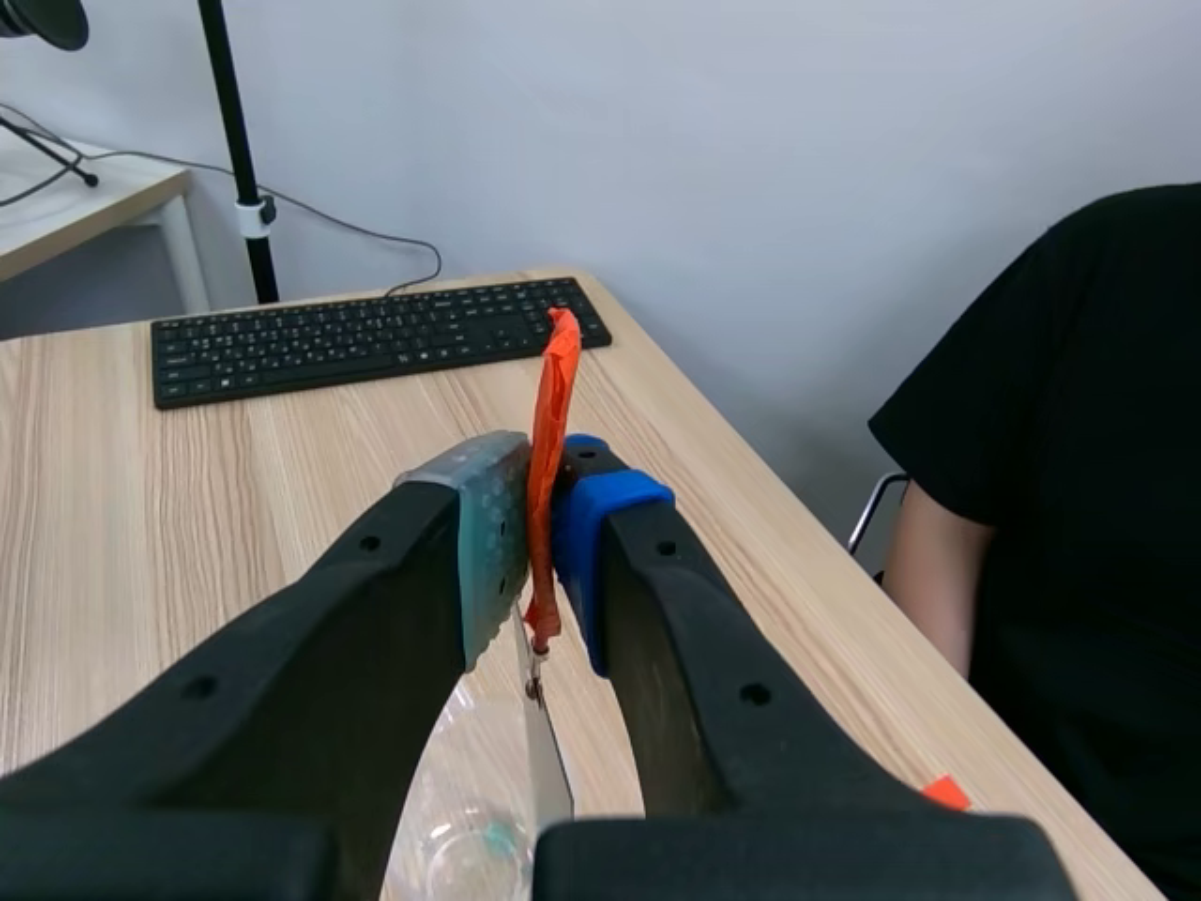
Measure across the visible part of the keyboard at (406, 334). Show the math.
Real span ≈ 41.1 cm
Opposite edges: (152, 366), (593, 311)
Apparent span = √((593 − 152)² + (366 − 311)²) = 444 px
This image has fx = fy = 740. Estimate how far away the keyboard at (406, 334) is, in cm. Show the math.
Distance from the camera = focal length × real span / apparent span = 740 × 41.1 / 444 = 68.5 cm
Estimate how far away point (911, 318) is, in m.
0.82
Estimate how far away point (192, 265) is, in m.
0.99
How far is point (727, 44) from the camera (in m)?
0.69
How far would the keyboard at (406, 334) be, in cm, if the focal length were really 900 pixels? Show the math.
Distance from the camera = focal length × real span / apparent span = 900 × 41.1 / 444 = 83.3 cm
